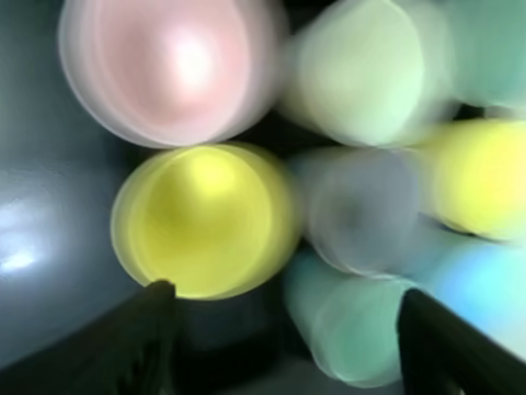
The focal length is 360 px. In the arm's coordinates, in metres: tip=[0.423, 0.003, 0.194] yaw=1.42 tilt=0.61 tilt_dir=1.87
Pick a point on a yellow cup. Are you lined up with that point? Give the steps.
Yellow cup: at (206, 221)
Going straight down, the gripper lands at: (183, 237)
Error right in the picture: about 0.011 m
Error up in the picture: about 0.007 m
Picture right, in the arm's axes = (cos(yaw), sin(yaw)) = (cos(1.42), sin(1.42)) = (0.150, 0.989)
Picture up, in the arm's axes = (-sin(yaw), cos(yaw)) = (-0.989, 0.150)
Move = error right * picture right + error up * picture up = 0.011 * (0.150, 0.989) + 0.007 * (-0.989, 0.150) = (-0.005, 0.012) m
Target = tip + move = (0.423, 0.003) + (-0.005, 0.012) = (0.418, 0.015) m
Distance to move = sqrt((-0.005)^2 + 0.012^2) = 0.013 m
Lined up (within 0.02 m)? 0.013 < 0.02, so yes
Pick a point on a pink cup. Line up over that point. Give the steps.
Pink cup: at (170, 68)
Going straight down, the gripper lands at: (183, 237)
Error right in the picture: about -0.003 m
Error up in the picture: about 0.078 m
Picture right, in the arm's axes = (cos(yaw), sin(yaw)) = (cos(1.42), sin(1.42)) = (0.150, 0.989)
Picture up, in the arm's axes = (-sin(yaw), cos(yaw)) = (-0.989, 0.150)
Move = error right * picture right + error up * picture up = -0.003 * (0.150, 0.989) + 0.078 * (-0.989, 0.150) = (-0.078, 0.009) m
Target = tip + move = (0.423, 0.003) + (-0.078, 0.009) = (0.345, 0.012) m
Distance to move = sqrt((-0.078)^2 + 0.009^2) = 0.079 m
Lined up before the move (within 0.02 m)? 0.079 >= 0.02, so no
